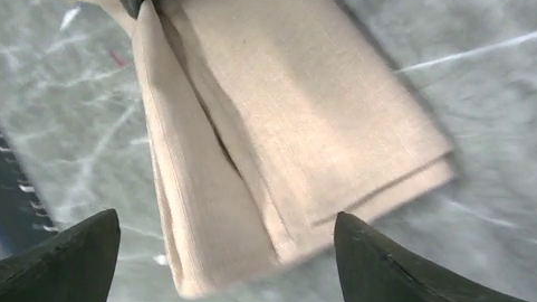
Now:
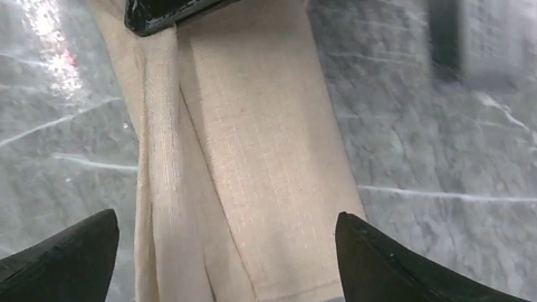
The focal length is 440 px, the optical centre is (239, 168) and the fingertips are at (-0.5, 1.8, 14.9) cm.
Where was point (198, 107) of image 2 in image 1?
[208, 58]
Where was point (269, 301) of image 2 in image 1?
[321, 221]
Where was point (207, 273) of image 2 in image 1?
[257, 209]
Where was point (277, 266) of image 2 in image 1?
[325, 183]
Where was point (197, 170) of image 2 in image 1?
[222, 119]
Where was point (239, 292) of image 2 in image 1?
[290, 219]
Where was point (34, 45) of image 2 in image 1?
[95, 63]
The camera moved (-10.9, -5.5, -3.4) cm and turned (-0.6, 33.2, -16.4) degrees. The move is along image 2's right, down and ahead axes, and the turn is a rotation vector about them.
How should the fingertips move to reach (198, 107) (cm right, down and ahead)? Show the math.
In image 1: (208, 58)
Lens distortion: small
With the camera's turn undone = (208, 58) rotated by (0.6, -33.2, 16.4) degrees = (-45, -20)
Disparity in x = -45 - 198 = -243 px
Pixels from centre = -45 - 239 = -284 px
Depth = (focal length * move right - pixels from centre * move ahead) / disparity = (440 * (-10.9) - (-284) * (-3.4)) / (-243) = (-4796 - 965.6) / (-243) = -5761.6 / (-243) = 23.7 cm
Right of the camera = (x - centre x) * depth / focal length = (198 - 239) * 23.7 / 440 = -2.2 cm
Down from the camera = (y - centre y) * depth / focal length = (107 - 168) * 23.7 / 440 = -3.3 cm
From the fingertips = (right, down, depth) - fingertips = (-2.2, -3.3, 23.7) - (-0.5, 1.8, 14.9) = (-1.7, -5.1, 8.8) cm
Between the fingers? no
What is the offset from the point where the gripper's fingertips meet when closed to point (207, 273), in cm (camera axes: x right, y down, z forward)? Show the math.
In image 1: (257, 209)
Lens distortion: small
With the camera's turn undone = (257, 209) rotated by (0.6, -33.2, 16.4) degrees = (-35, 173)
Disparity in x = -35 - 207 = -242 px
Pixels from centre = -35 - 239 = -274 px
Depth = (focal length * move right - pixels from centre * move ahead) / disparity = (440 * (-10.9) - (-274) * (-3.4)) / (-242) = (-4796 - 931.6) / (-242) = -5727.6 / (-242) = 23.7 cm
Right of the camera = (x - centre x) * depth / focal length = (207 - 239) * 23.7 / 440 = -1.7 cm
Down from the camera = (y - centre y) * depth / focal length = (273 - 168) * 23.7 / 440 = 5.7 cm
From the fingertips = (right, down, depth) - fingertips = (-1.7, 5.7, 23.7) - (-0.5, 1.8, 14.9) = (-1.2, 3.9, 8.8) cm
Between the fingers? no
